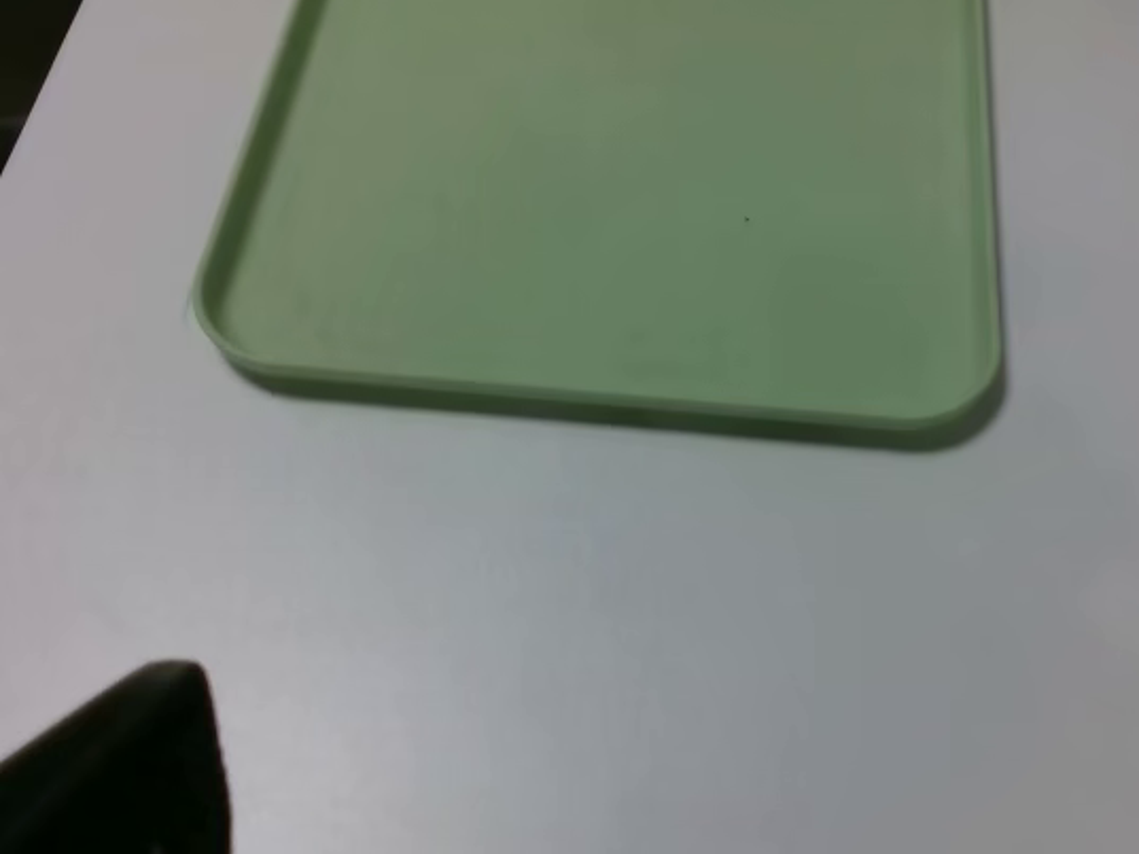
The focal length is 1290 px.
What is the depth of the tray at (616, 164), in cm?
46.8
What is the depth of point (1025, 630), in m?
0.39
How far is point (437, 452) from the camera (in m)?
0.42
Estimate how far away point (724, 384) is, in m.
0.43
